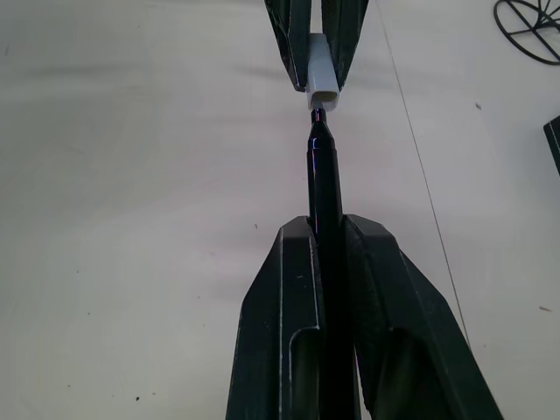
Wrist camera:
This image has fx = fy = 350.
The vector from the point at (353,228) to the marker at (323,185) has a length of 2.0 centimeters.
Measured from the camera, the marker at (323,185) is 9.8 centimeters away.
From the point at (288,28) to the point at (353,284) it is 7.9 centimeters.
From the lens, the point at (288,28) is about 10.5 centimeters away.
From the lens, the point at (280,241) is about 7.9 centimeters away.
